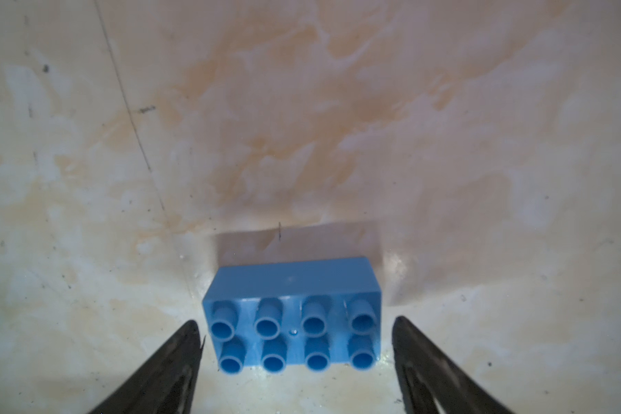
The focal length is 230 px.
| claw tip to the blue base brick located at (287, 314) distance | 0.02 meters |
